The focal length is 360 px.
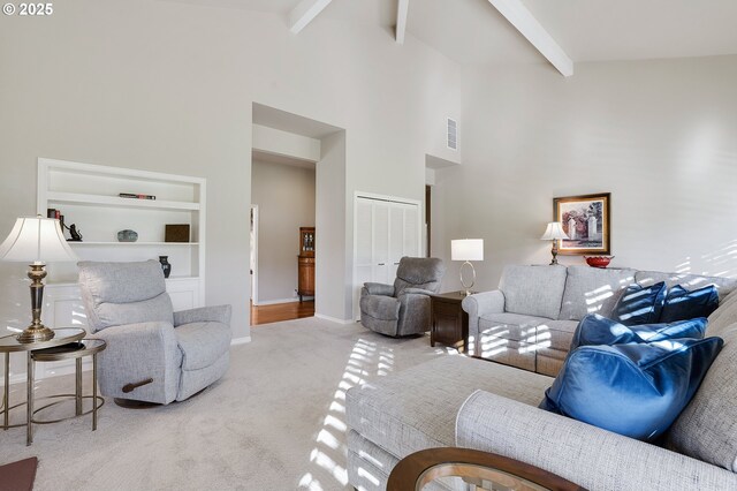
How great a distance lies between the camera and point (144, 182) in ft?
12.3

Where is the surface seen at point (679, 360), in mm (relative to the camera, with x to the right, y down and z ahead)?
(811, 298, 948)

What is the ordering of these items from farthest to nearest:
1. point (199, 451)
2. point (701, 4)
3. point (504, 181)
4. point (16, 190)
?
point (504, 181)
point (701, 4)
point (16, 190)
point (199, 451)

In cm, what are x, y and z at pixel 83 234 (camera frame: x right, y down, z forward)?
(-270, -10, 346)

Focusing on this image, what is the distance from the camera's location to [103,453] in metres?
1.90

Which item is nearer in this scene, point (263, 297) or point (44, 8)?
point (44, 8)

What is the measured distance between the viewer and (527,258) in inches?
243

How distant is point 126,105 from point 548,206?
5900mm

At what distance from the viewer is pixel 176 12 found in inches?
147

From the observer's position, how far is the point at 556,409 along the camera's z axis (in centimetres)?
101

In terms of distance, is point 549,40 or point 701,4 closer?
point 701,4

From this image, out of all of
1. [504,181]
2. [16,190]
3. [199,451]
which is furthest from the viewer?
[504,181]

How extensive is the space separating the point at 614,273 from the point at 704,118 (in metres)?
3.32

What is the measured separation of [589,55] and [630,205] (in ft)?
7.48

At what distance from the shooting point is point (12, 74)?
2955mm

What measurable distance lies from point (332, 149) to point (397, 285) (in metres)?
2.25

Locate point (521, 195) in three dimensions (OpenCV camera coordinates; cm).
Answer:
(264, -87, 631)

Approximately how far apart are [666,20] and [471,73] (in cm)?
324

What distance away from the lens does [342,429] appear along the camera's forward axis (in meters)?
2.14

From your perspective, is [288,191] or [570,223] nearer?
[570,223]

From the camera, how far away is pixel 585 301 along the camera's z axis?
10.5ft

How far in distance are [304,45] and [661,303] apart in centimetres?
472

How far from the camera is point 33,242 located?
215 centimetres
